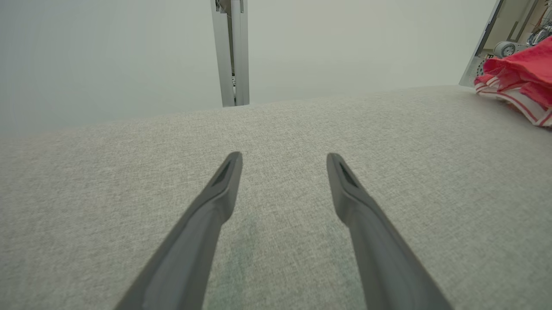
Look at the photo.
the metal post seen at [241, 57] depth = 0.54m
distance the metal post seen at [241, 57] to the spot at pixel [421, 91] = 0.41m
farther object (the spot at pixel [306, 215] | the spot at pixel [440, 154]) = the spot at pixel [440, 154]
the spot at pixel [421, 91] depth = 0.38m
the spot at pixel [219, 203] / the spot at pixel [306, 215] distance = 0.07m
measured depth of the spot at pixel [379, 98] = 0.33m
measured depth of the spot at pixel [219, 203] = 0.08m
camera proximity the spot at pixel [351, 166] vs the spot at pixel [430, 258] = the spot at pixel [430, 258]
